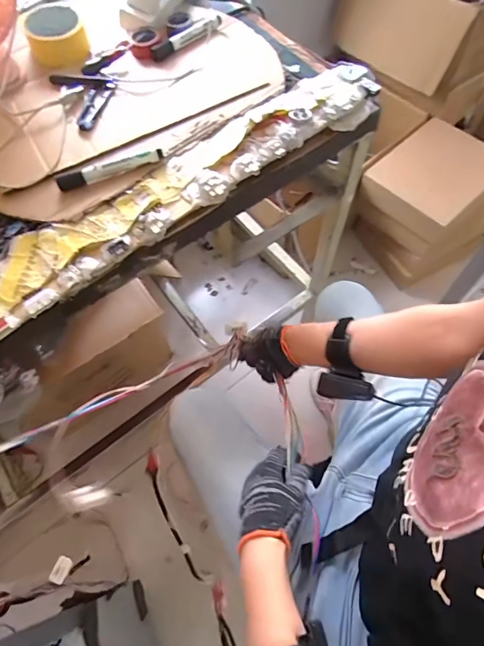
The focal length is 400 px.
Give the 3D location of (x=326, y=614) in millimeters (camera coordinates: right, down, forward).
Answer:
(87, 298, 407)

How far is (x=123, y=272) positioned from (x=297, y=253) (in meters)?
0.684

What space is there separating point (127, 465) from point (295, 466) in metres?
0.708

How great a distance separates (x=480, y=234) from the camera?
1.303m

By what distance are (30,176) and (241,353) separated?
0.393m

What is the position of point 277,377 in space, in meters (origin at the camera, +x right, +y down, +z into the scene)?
(0.056, 0.084, 0.616)

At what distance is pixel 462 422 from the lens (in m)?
0.260

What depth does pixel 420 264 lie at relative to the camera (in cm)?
122.2

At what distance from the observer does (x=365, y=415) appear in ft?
1.925

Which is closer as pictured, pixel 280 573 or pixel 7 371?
pixel 280 573

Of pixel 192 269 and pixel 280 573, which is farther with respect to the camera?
pixel 192 269

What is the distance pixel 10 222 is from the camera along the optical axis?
0.489 metres

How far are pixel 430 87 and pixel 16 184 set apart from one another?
1388 mm

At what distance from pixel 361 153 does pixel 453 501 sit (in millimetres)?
557

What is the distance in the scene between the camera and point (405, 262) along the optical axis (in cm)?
124.9

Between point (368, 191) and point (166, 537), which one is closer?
point (166, 537)

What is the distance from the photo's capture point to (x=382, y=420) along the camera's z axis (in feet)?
1.800

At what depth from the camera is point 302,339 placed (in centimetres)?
56.3

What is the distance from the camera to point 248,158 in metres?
0.486

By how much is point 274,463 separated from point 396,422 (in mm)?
177

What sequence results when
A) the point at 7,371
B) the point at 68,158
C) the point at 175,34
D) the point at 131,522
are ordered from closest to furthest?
1. the point at 68,158
2. the point at 175,34
3. the point at 7,371
4. the point at 131,522

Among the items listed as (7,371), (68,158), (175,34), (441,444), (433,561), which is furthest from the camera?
(7,371)

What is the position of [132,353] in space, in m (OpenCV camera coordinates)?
(-0.291, 0.080, 1.052)
